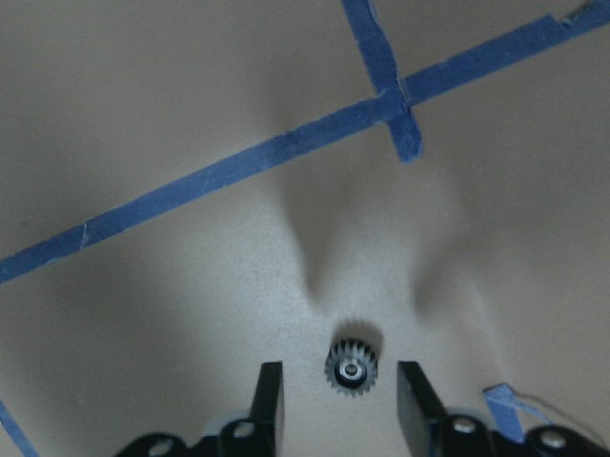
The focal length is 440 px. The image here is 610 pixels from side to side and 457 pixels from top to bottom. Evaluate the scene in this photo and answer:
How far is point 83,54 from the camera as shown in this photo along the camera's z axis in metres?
0.167

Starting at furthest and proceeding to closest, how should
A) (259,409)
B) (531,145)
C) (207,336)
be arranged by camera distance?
(207,336) → (531,145) → (259,409)

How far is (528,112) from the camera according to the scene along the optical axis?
15.1cm

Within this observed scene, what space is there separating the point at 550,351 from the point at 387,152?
4.07 inches

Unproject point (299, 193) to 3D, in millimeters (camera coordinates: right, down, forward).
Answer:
(-3, -13, 171)

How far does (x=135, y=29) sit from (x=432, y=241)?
135 millimetres

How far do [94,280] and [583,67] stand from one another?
0.207 metres

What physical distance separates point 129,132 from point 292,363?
11.8 cm

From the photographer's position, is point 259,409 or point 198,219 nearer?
point 259,409

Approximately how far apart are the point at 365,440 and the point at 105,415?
13.0 centimetres

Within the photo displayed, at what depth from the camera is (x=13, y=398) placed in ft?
0.748

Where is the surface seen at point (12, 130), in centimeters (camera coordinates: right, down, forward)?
(-12.1, -4.0, 18.1)

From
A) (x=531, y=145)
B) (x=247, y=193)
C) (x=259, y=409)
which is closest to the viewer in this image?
(x=259, y=409)

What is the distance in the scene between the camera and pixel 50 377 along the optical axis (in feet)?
0.721

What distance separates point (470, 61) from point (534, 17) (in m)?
0.023

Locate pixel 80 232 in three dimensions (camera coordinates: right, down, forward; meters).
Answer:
(-0.098, 0.002, 0.191)

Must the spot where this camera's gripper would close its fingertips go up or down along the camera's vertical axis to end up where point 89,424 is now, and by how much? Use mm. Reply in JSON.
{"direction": "down", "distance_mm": 42}

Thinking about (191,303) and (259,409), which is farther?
(191,303)

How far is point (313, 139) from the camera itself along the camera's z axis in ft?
0.538

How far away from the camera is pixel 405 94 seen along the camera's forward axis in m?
0.154

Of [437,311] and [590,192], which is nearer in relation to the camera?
[590,192]

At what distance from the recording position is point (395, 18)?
0.484 feet

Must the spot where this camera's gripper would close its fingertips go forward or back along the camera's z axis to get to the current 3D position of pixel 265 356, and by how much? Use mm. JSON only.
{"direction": "forward", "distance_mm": 37}

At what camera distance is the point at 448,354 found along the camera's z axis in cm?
18.3

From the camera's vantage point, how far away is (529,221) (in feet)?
0.530

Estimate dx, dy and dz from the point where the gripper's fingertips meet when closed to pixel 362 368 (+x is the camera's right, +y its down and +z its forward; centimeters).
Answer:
(1.2, 0.2, 2.8)

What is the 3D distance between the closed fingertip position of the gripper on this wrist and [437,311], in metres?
0.050
